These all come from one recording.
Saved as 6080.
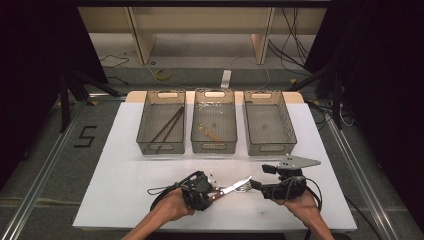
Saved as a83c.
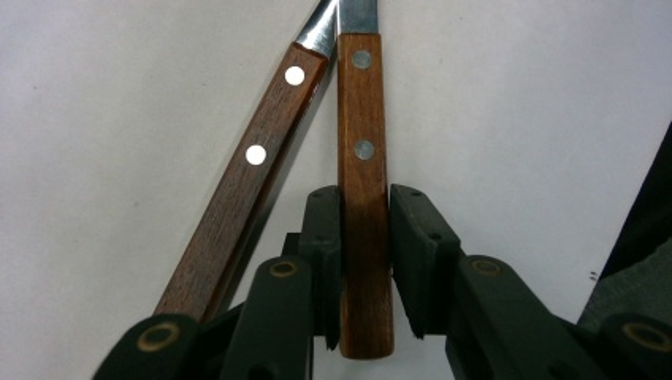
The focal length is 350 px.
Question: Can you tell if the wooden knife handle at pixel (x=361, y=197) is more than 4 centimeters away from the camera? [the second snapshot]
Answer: Yep

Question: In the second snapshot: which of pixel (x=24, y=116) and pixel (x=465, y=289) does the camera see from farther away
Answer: pixel (x=24, y=116)

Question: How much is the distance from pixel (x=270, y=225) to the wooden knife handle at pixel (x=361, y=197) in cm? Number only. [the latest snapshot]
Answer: 3.7

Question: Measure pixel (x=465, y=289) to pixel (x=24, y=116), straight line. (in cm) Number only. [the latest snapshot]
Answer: 14.1

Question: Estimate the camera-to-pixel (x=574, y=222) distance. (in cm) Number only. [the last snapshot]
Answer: 11.3

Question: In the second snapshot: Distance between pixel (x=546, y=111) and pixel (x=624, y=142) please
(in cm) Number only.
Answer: 2.9

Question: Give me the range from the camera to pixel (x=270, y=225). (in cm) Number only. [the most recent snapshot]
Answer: 11.1

